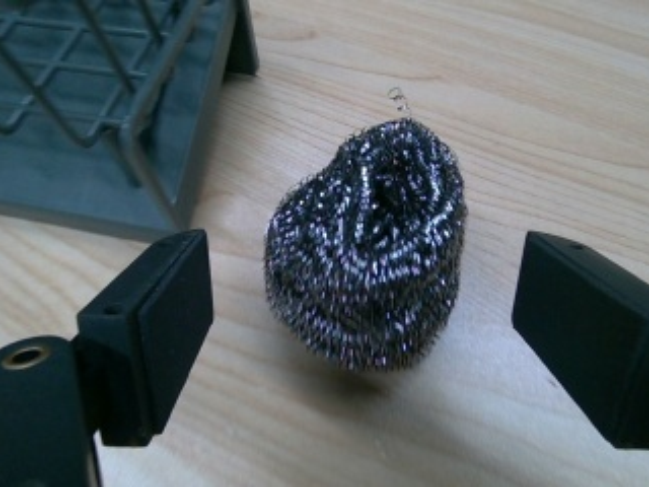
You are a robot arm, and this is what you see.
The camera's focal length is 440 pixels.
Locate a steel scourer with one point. (366,248)
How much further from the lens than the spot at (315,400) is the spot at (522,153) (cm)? 3.8 centimeters, approximately.
